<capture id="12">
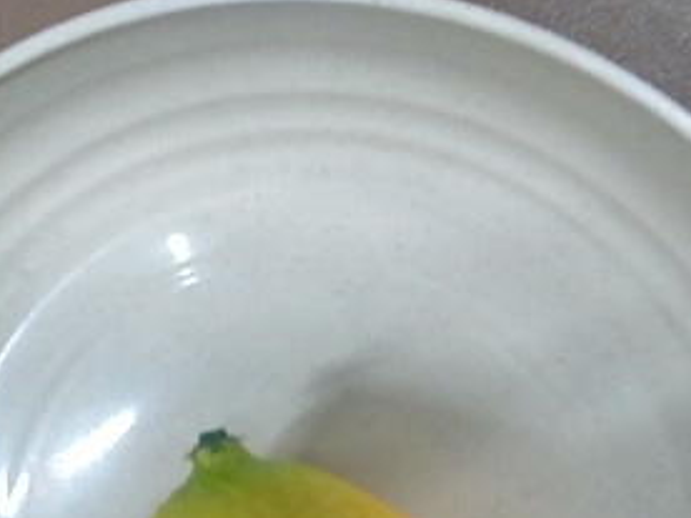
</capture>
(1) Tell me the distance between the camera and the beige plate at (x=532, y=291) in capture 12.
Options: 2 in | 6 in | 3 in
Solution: 6 in
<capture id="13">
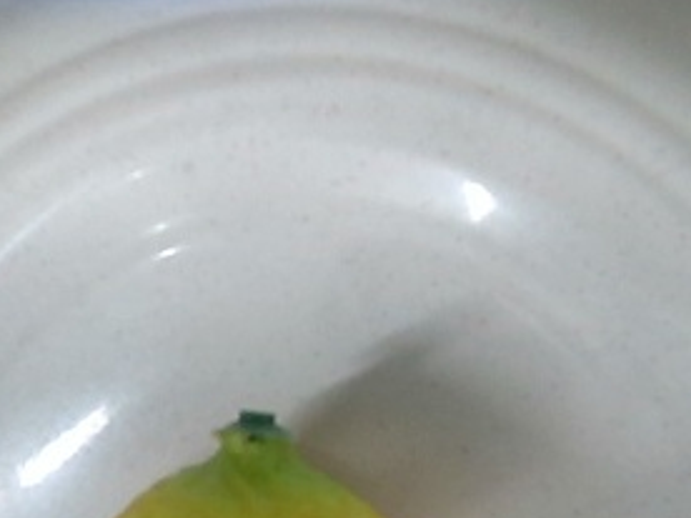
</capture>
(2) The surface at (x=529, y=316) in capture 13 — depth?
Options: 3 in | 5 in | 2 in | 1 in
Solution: 5 in
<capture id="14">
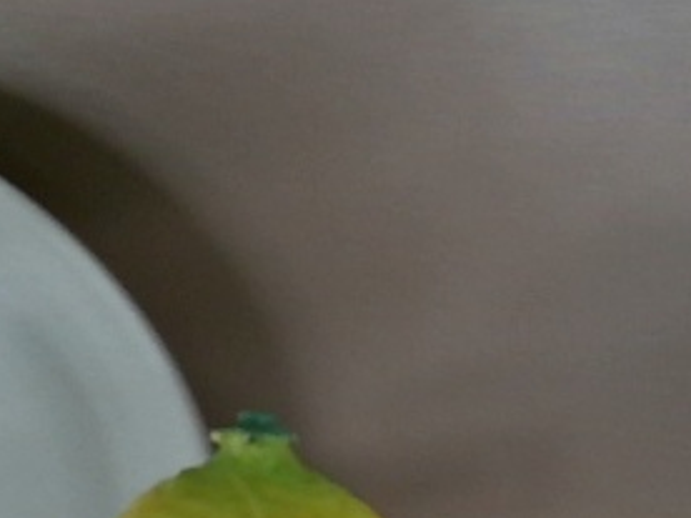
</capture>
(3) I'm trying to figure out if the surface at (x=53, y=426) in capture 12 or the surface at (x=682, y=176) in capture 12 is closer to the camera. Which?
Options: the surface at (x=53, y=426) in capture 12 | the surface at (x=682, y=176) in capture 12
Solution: the surface at (x=682, y=176) in capture 12
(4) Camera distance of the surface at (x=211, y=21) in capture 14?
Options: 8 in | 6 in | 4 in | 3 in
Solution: 8 in
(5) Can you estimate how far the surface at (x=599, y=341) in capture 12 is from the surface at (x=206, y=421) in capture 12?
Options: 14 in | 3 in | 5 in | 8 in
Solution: 3 in
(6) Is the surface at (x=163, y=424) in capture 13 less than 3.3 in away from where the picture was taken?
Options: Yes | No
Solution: No
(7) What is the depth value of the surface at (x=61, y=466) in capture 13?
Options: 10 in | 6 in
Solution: 6 in
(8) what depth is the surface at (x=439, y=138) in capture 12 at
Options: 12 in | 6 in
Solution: 6 in
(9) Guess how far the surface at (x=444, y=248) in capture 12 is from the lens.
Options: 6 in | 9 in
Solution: 6 in
